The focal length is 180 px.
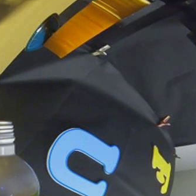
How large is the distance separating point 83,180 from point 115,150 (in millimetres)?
203

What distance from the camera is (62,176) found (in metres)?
0.505

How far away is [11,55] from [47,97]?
9.13 inches

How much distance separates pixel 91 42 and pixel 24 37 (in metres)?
0.314

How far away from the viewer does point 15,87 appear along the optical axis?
649 mm

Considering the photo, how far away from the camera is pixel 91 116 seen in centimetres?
69.8

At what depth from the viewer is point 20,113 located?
2.088 feet

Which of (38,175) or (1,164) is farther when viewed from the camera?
(38,175)

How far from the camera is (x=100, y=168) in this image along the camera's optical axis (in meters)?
0.659

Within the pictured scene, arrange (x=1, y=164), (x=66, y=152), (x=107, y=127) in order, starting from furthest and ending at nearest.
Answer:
(x=107, y=127) → (x=66, y=152) → (x=1, y=164)

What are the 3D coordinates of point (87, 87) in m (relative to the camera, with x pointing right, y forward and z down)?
(-0.042, 0.710, -0.044)

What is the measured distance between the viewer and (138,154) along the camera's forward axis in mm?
737

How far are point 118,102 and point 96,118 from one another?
4.96 inches

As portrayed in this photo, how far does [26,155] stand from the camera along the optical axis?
0.483 m

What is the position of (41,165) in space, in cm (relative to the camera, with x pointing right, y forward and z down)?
(-16.9, 48.9, 23.9)

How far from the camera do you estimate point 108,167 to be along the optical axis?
2.215 ft

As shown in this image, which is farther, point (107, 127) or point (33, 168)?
point (107, 127)

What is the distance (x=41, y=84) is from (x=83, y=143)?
0.301 metres

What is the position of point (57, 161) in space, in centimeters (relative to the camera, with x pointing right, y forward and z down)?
(-12.7, 53.0, 23.2)

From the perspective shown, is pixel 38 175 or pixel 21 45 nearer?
pixel 38 175

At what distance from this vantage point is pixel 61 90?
2.256 ft

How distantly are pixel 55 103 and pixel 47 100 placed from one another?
0.032 m

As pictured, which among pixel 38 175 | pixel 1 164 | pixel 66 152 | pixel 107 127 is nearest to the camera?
pixel 1 164
